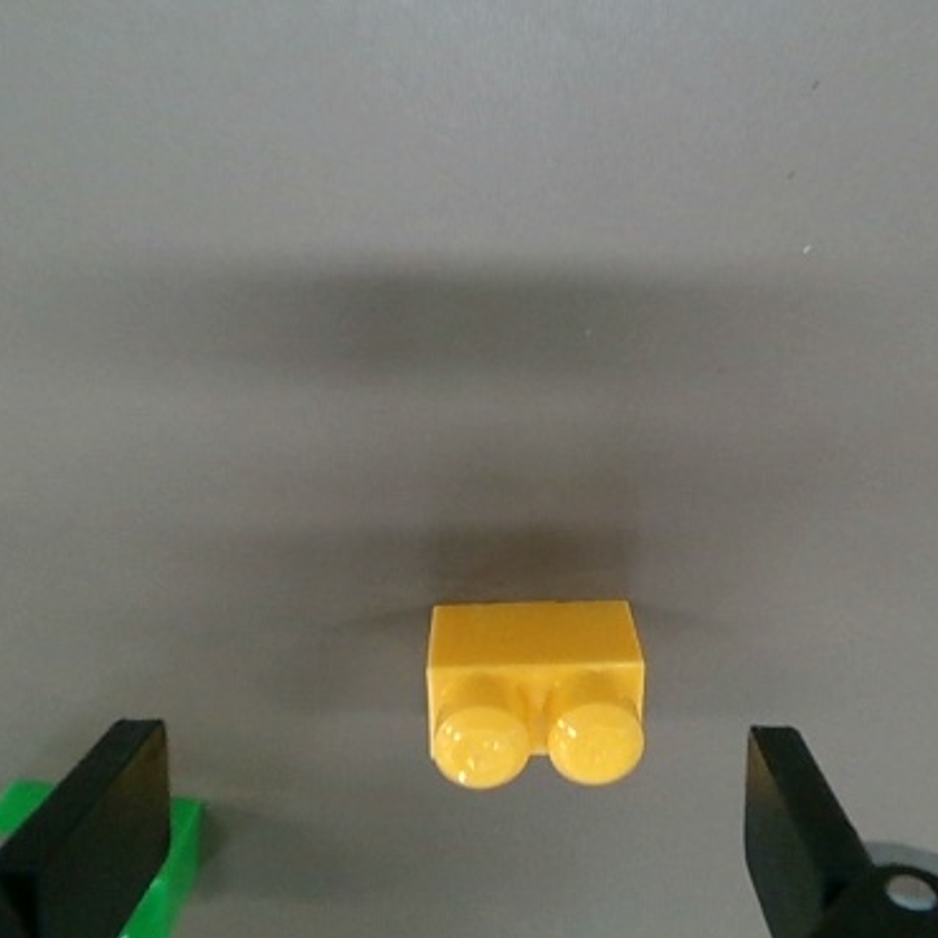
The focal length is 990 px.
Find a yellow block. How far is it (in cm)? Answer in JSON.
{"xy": [528, 680], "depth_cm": 27.8}
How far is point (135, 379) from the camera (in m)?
0.286
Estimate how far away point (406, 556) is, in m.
0.304
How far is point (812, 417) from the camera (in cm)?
29.6
